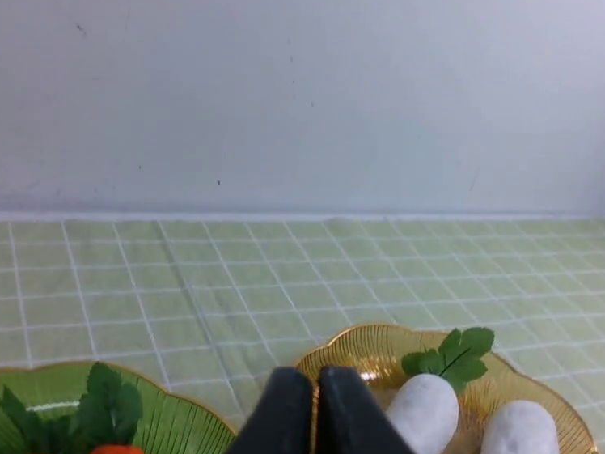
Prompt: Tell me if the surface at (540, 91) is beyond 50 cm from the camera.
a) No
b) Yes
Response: b

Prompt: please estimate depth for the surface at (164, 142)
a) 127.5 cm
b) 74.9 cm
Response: b

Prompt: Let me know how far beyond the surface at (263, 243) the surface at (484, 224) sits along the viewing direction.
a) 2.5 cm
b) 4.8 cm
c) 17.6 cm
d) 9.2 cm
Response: c

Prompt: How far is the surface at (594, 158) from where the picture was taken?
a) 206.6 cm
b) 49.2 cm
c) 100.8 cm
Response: c

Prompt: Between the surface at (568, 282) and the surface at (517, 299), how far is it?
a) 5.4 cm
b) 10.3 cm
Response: b

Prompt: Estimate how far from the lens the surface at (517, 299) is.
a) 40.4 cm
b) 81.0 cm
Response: b

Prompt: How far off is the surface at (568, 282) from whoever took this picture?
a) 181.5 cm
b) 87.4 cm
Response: b

